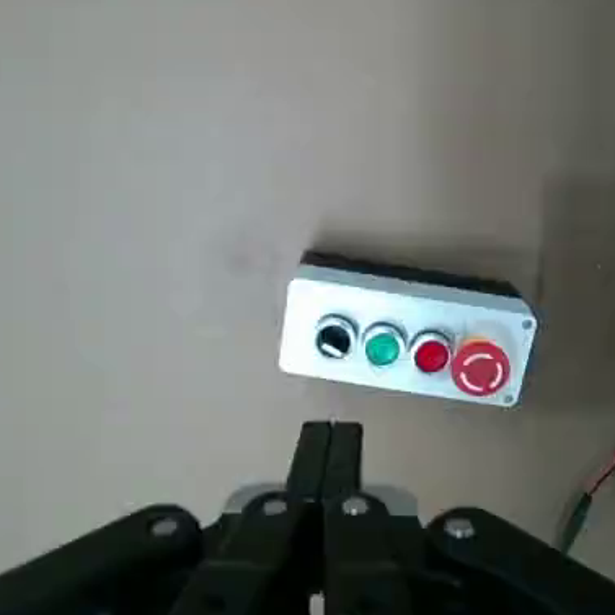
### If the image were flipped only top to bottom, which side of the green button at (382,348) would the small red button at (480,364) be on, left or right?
Right

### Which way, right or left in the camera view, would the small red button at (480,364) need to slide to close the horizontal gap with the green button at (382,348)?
Left

